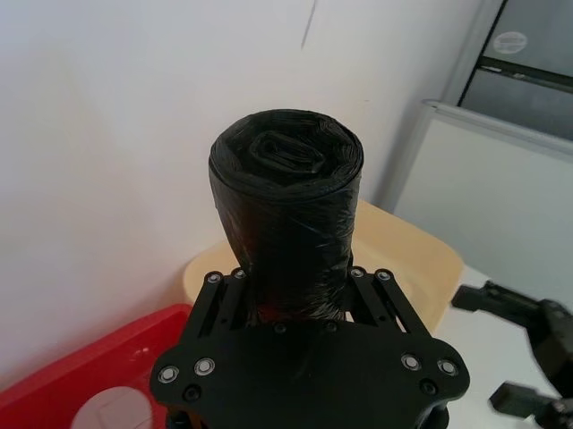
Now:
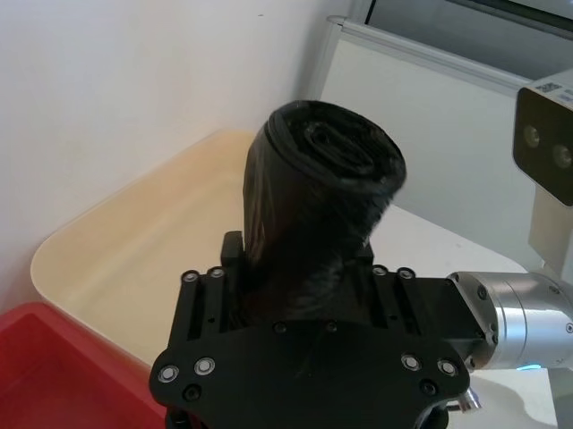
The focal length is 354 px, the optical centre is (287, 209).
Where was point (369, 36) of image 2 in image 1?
[459, 116]
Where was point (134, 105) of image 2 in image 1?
hidden
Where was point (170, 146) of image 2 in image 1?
hidden
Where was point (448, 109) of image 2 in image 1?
[543, 186]
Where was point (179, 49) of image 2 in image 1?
hidden
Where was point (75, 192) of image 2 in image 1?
[216, 227]
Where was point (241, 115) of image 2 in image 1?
hidden
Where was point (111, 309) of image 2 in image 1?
hidden
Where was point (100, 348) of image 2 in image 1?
hidden
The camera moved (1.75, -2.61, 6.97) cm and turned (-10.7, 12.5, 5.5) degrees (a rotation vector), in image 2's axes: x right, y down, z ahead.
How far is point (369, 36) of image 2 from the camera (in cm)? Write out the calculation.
Same point in image 1: (459, 116)
Lens distortion: small
Corrected for the turn = (459, 116) rotated by (10.7, -12.5, -5.5) degrees = (367, 38)
Parallax in x = 367 - 369 = -2 px, too small to triangulate
Depth: about 66.4 cm
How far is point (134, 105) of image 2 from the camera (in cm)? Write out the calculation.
Same point in image 1: hidden, so can't triangulate
Depth: about 32.9 cm
